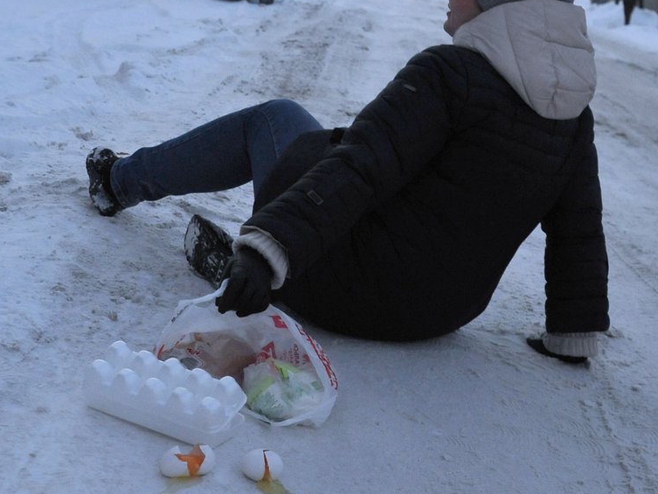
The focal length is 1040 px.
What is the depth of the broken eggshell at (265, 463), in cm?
222.1
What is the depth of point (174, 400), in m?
2.305
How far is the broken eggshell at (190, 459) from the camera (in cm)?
216.8
